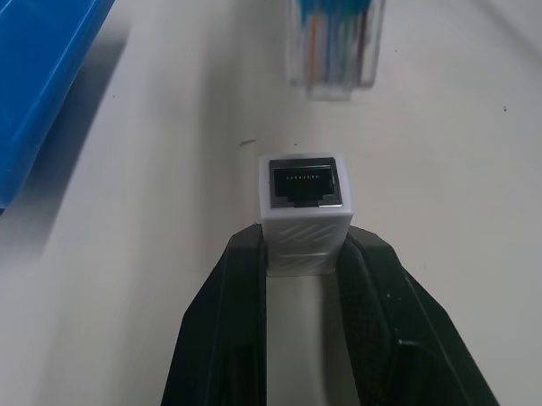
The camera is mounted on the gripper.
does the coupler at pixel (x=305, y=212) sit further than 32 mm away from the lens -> yes
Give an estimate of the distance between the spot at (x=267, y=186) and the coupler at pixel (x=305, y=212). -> 11 mm
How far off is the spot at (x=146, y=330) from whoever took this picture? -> 94 mm
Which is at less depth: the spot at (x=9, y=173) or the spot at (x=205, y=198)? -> the spot at (x=9, y=173)
